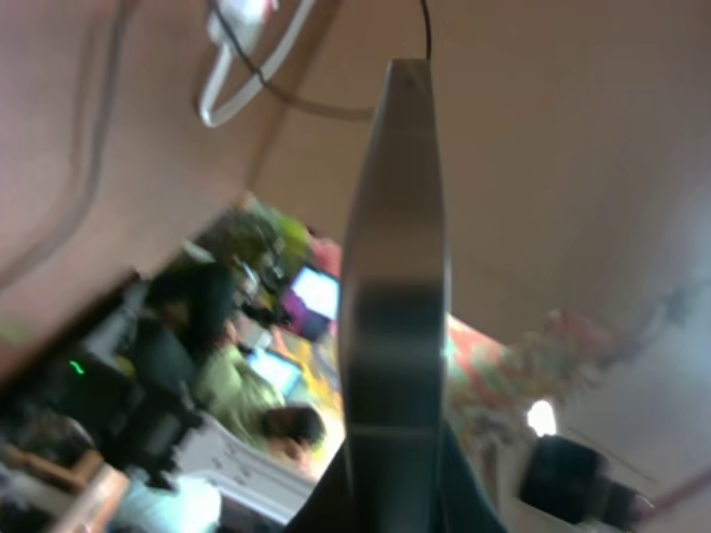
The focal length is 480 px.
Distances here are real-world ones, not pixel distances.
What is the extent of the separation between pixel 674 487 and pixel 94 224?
316.4cm

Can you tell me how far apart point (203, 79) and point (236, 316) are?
1.69 meters

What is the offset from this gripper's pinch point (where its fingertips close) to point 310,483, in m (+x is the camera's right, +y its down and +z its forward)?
(-0.056, 0.200, 0.427)

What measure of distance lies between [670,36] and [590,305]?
49.7 cm

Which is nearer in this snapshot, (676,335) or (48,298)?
(48,298)

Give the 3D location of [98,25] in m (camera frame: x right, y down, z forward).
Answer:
(-0.146, -0.138, 0.289)

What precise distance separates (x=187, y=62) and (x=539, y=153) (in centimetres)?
60.3

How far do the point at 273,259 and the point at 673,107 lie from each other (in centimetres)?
189.5

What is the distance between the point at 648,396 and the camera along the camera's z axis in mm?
2731

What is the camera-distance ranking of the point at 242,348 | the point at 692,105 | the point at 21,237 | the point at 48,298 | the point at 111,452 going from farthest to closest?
the point at 242,348
the point at 692,105
the point at 111,452
the point at 48,298
the point at 21,237

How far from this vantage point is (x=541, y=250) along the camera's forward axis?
0.89 meters

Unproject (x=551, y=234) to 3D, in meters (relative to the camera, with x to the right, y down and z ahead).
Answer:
(0.371, -0.060, 0.874)

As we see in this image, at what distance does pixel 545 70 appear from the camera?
73.7 centimetres

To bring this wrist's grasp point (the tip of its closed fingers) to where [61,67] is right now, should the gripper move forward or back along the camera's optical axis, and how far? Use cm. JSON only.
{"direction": "forward", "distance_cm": 18.8}

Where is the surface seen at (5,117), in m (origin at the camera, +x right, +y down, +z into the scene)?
(-0.182, -0.078, 0.269)

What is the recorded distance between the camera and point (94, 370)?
0.51 metres

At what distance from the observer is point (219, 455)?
1.659ft

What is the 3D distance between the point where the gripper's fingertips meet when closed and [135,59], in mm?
343

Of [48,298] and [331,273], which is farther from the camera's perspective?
[331,273]

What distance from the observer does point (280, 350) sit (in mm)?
2841

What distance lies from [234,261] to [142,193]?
6.211ft

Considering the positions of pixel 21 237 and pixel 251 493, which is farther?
pixel 251 493

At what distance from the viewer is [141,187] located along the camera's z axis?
0.48 m

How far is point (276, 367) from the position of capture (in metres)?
2.49

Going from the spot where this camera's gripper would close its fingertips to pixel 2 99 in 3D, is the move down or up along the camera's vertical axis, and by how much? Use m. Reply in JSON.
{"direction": "up", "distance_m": 0.118}

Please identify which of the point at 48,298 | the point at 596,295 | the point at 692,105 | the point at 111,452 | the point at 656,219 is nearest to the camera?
the point at 48,298

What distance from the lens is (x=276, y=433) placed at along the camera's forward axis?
190.5 cm
